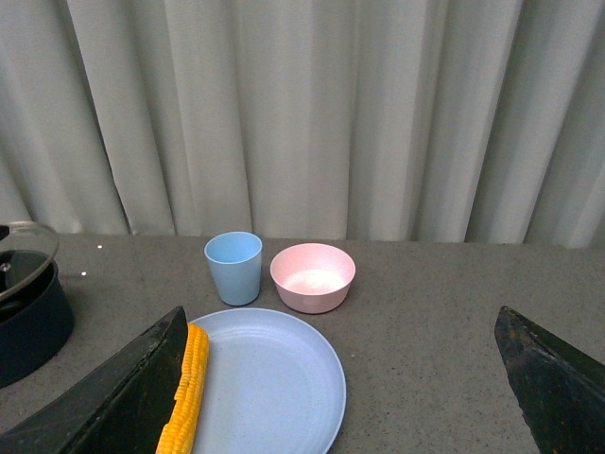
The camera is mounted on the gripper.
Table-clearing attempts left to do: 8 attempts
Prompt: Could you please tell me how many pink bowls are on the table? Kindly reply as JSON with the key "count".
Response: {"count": 1}

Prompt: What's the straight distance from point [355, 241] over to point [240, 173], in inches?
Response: 9.2 inches

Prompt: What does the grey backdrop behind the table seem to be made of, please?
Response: Draped fabric

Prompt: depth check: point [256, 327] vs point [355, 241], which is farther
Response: point [355, 241]

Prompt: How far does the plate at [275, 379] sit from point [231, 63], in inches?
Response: 16.9 inches

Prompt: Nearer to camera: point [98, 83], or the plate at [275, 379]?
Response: the plate at [275, 379]

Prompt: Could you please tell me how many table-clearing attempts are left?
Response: 8 attempts

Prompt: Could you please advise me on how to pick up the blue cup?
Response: Grip it gently by the sides or rim and keep it upright as you lift.

